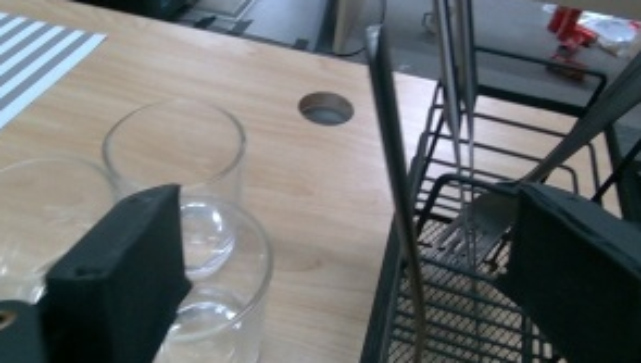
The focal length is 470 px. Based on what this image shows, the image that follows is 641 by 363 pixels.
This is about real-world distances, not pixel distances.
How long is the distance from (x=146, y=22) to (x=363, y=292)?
0.379 m

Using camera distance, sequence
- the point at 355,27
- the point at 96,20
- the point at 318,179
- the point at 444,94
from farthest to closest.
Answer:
the point at 355,27 > the point at 96,20 > the point at 318,179 > the point at 444,94

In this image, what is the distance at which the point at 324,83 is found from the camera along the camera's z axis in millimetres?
448

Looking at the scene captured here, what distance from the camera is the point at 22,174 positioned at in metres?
0.226

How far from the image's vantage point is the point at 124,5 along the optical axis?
1.480 meters

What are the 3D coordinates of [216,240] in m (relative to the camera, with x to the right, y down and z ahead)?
(-0.055, 0.031, 0.246)

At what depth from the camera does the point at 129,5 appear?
4.884 ft

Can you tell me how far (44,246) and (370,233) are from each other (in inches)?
7.84

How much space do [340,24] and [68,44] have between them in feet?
4.420

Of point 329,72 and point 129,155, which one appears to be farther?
point 329,72

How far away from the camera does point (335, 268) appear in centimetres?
30.3

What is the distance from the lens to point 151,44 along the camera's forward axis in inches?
18.37

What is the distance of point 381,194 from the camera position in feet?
1.156

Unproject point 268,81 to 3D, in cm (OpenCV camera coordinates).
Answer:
(-4.9, -9.4, 44.3)

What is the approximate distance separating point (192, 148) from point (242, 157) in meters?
0.053

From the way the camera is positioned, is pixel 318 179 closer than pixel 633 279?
No

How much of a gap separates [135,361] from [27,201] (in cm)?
19.6

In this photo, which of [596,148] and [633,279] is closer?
[633,279]

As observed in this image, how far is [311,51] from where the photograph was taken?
1741 millimetres

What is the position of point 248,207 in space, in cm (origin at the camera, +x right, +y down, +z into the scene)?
(-5.1, 1.8, 33.2)

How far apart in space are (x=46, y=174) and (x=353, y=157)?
22.1 centimetres

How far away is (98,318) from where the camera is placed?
66 millimetres

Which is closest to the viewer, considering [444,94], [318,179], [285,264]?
[444,94]
